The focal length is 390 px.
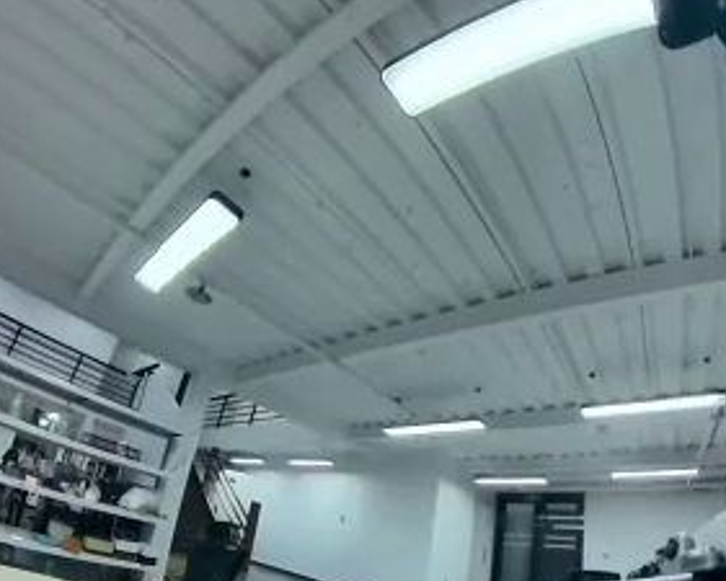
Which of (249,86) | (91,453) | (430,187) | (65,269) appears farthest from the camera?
(65,269)

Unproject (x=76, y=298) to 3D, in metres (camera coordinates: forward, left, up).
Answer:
(3.474, 2.784, 0.073)

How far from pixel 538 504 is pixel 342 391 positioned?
12.604 feet

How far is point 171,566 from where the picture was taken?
3.330 m

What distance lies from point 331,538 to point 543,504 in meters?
3.473

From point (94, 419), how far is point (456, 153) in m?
3.840

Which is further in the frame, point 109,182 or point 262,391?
point 262,391

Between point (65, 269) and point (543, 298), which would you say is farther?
point (65, 269)

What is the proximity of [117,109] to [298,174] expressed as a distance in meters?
1.053

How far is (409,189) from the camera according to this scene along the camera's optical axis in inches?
85.12

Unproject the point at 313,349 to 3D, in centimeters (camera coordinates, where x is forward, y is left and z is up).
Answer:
(340.3, 43.4, -50.8)

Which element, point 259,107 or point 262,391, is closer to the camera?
point 259,107

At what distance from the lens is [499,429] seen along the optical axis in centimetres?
407.4

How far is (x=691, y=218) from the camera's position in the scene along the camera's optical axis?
1.774 metres

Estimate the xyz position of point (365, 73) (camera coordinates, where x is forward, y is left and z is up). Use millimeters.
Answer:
(1700, 0, 947)

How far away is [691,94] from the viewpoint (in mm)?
1340

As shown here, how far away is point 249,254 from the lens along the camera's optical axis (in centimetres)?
284.3

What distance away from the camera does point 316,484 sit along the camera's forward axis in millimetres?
5688

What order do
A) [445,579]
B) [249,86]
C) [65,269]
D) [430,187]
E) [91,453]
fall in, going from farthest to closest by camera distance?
[445,579], [65,269], [91,453], [430,187], [249,86]

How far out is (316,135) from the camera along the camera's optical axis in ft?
6.580

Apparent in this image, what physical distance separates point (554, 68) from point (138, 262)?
312.0cm

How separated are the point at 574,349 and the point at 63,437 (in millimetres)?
4228

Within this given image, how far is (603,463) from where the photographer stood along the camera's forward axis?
4468 mm
